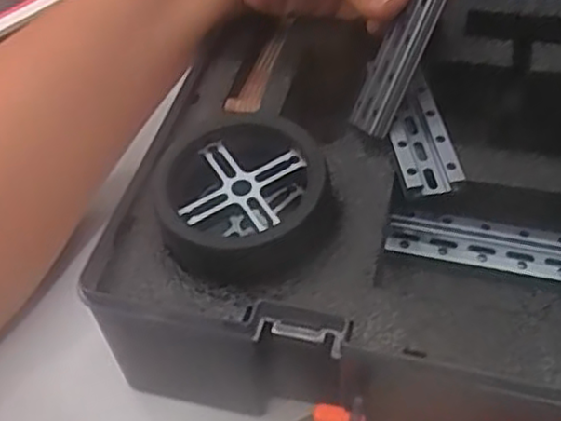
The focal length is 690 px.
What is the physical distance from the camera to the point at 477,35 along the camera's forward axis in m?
0.339

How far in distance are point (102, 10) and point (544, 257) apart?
22.1 cm

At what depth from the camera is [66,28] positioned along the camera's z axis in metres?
0.314

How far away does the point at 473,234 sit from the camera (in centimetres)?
28.9

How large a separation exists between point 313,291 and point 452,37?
164 millimetres

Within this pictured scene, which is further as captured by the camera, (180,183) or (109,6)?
(109,6)

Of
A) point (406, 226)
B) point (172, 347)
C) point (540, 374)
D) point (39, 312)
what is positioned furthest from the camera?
point (39, 312)

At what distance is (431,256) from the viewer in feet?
0.930

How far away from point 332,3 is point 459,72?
7.3cm

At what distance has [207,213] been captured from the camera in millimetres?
258

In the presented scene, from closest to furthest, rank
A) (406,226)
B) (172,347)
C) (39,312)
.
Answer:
(172,347) → (406,226) → (39,312)

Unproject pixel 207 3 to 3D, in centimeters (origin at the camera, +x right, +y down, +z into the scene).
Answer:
(-3.4, -9.8, 33.1)

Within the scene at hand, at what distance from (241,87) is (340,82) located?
4.9 centimetres

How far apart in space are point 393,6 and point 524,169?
8.5cm

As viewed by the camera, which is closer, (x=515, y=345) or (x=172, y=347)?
(x=515, y=345)

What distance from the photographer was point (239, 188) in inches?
10.39

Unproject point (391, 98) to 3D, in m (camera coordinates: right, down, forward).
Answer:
(0.045, -0.046, 0.280)

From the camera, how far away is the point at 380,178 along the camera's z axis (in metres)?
0.280

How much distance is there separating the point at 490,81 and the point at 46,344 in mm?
240

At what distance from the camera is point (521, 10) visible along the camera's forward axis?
0.349 meters

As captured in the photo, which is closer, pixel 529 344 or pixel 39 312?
pixel 529 344

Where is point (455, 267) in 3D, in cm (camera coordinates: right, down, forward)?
(7.2, 2.4, 28.3)

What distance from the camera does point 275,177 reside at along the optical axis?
0.871ft
